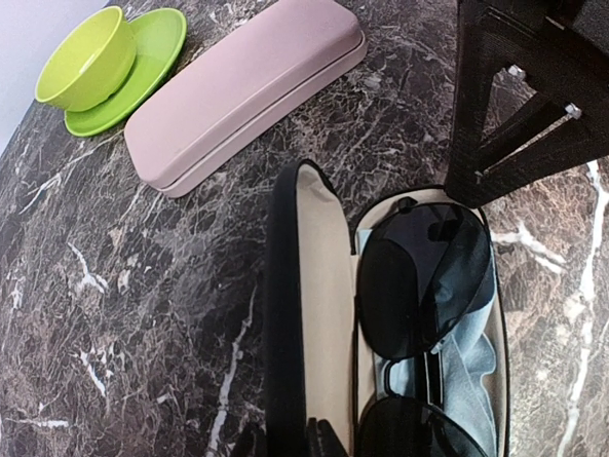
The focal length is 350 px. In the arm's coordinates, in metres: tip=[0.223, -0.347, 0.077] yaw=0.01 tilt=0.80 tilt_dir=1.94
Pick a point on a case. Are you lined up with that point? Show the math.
Case: at (301, 43)
Spot straight below the gripper: (335, 405)
Gap right in the image ≈ 0.002 m
Gap up in the image ≈ 0.189 m
Image right, in the arm's axes = (cos(yaw), sin(yaw)) = (cos(0.01), sin(0.01)) = (1.000, 0.010)
Image up, in the arm's axes = (-sin(yaw), cos(yaw)) = (-0.010, 1.000)
Move = gap right × image right + gap up × image up = 0.002 × (1.000, 0.010) + 0.189 × (-0.010, 1.000) = (0.000, 0.189) m
New position = tip + move = (0.223, -0.347) + (0.000, 0.189) = (0.223, -0.158) m
Length of the move = √(0.000² + 0.189²) = 0.189 m
Lined up (within 0.02 m)? 0.189 ≥ 0.02, so no
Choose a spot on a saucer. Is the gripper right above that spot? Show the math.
Saucer: at (159, 30)
Spot straight below the gripper: (335, 405)
Gap right in the image ≈ -0.139 m
Gap up in the image ≈ 0.308 m
Image right, in the arm's axes = (cos(yaw), sin(yaw)) = (cos(0.01), sin(0.01)) = (1.000, 0.010)
Image up, in the arm's axes = (-sin(yaw), cos(yaw)) = (-0.010, 1.000)
Move = gap right × image right + gap up × image up = -0.139 × (1.000, 0.010) + 0.308 × (-0.010, 1.000) = (-0.142, 0.307) m
New position = tip + move = (0.223, -0.347) + (-0.142, 0.307) = (0.081, -0.040) m
Length of the move = √((-0.142)² + 0.307²) = 0.338 m
Lined up (within 0.02 m)? 0.338 ≥ 0.02, so no
